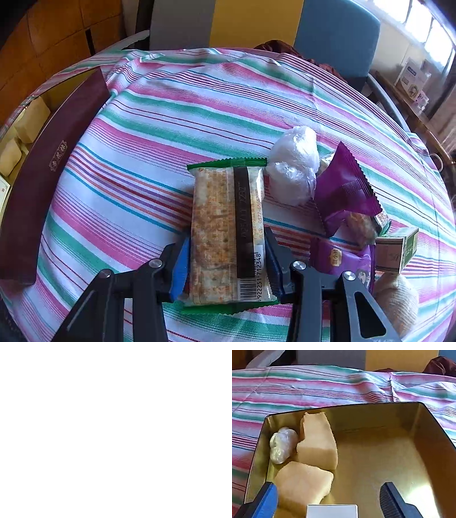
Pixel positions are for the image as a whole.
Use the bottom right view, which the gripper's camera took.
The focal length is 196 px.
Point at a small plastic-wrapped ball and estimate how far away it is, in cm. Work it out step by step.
Location: (283, 444)
Edge pixels: (273, 463), (289, 428)
Apparent size = √((289 − 273)² + (463 − 428)²) = 38 px
Physical size ≈ 6.1 cm
Distance = focal length × physical size / apparent size = 196 × 6.1 / 38 = 31.5 cm
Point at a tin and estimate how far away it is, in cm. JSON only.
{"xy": [450, 446], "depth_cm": 24.3}
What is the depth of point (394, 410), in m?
0.326
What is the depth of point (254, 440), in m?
0.348
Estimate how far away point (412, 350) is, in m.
0.855
